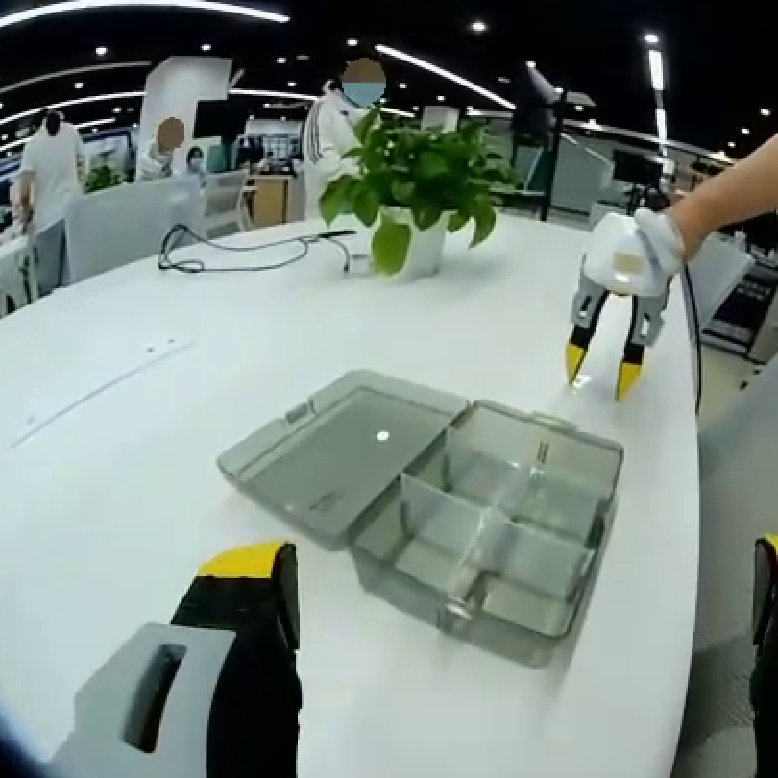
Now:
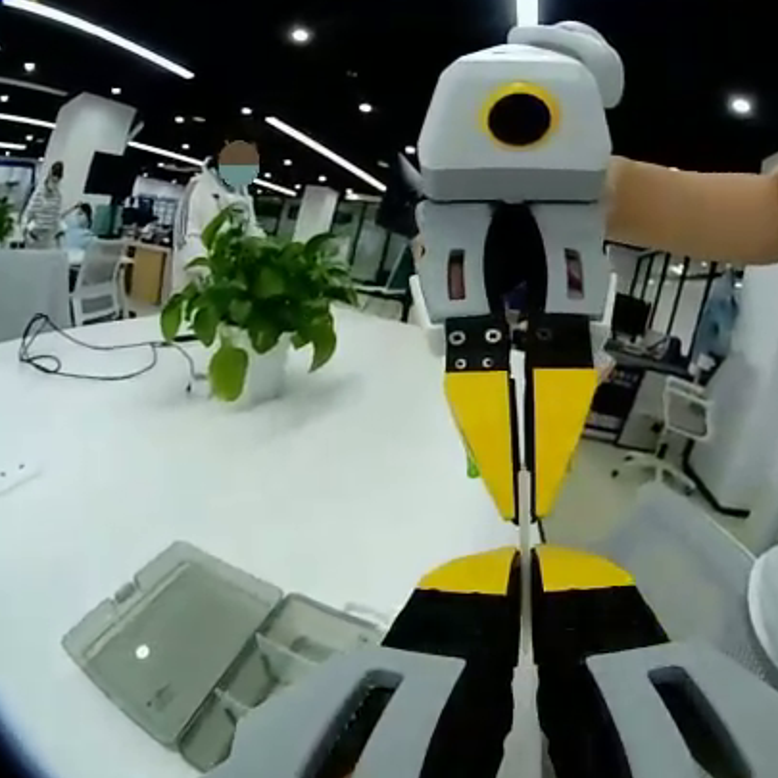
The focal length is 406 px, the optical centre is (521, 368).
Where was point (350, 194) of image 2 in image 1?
[471, 111]
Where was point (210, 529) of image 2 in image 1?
[384, 368]
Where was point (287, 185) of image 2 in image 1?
[404, 108]
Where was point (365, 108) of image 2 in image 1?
[479, 27]
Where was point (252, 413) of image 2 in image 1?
[413, 286]
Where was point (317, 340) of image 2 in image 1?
[479, 217]
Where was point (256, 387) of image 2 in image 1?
[416, 262]
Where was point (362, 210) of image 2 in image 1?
[484, 125]
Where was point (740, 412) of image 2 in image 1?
out of view
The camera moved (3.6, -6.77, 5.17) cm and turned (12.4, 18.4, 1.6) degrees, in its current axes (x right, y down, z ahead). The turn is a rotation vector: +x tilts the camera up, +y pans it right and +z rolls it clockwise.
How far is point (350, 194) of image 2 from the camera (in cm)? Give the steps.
Same point in image 1: (471, 111)
Lens distortion: too large to triangulate
Depth ≈ 474.0 cm
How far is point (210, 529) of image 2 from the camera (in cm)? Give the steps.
Same point in image 1: (384, 368)
Lens distortion: too large to triangulate
Depth ≈ 28.1 cm
